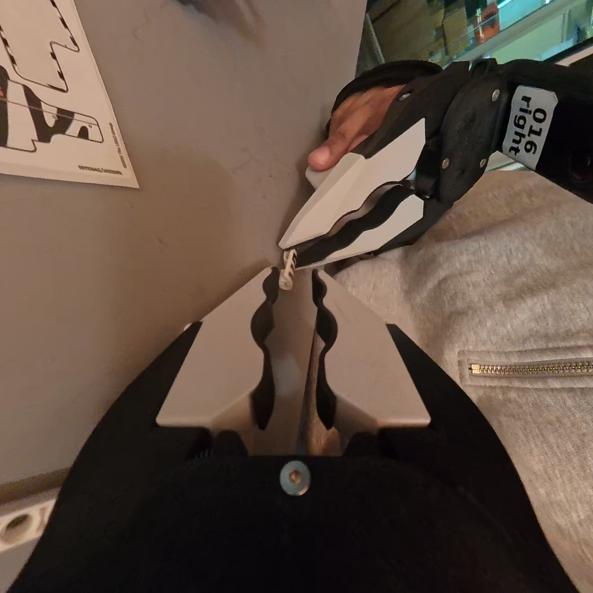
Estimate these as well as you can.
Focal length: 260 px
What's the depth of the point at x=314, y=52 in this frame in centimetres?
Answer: About 24.3 centimeters.
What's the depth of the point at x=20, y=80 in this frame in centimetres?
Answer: 7.8 centimeters, roughly.
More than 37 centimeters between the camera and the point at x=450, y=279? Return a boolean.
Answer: False
